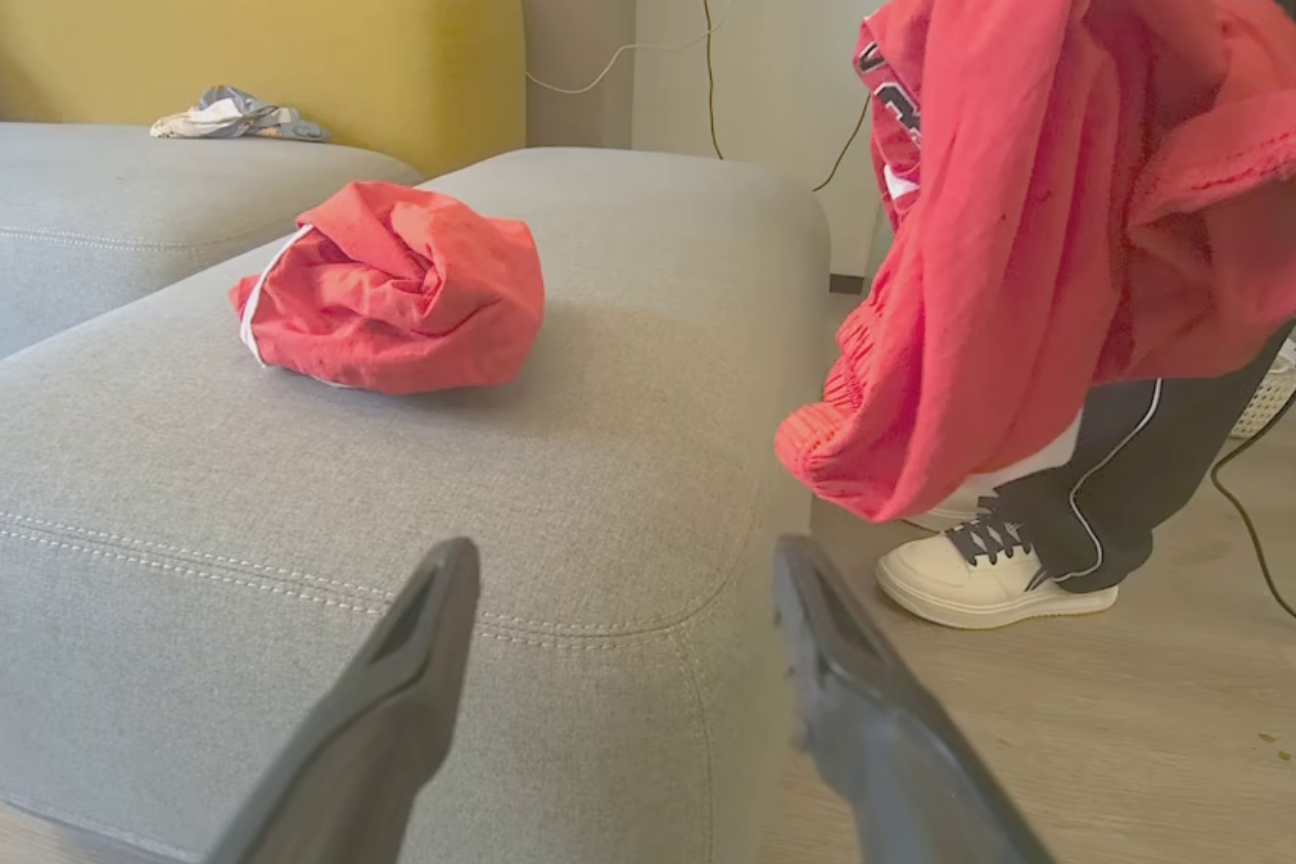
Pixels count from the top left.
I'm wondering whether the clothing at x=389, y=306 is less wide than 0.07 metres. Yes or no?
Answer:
No.
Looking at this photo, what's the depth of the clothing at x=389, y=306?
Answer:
Maybe 37.4 centimetres.
